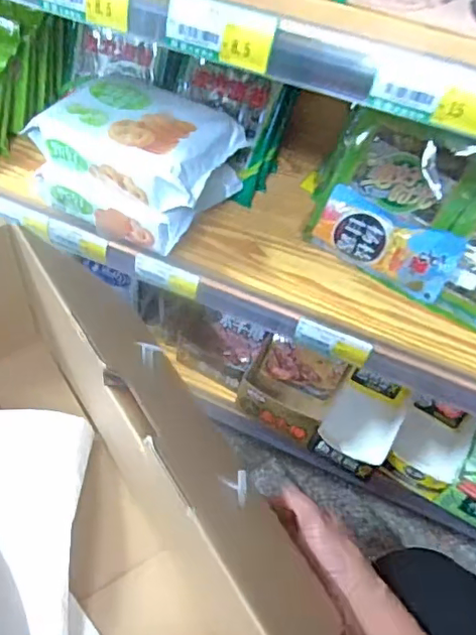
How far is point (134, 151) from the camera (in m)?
0.596
